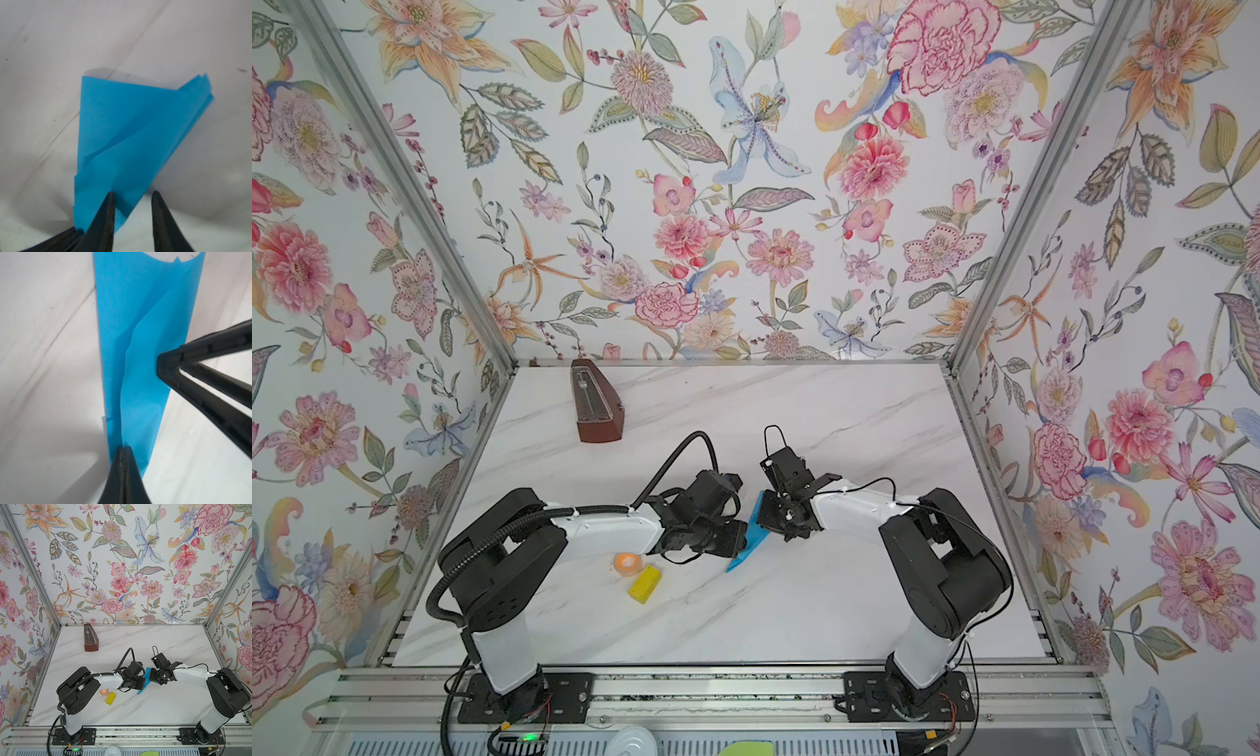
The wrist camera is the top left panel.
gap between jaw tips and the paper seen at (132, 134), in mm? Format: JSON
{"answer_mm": 41}
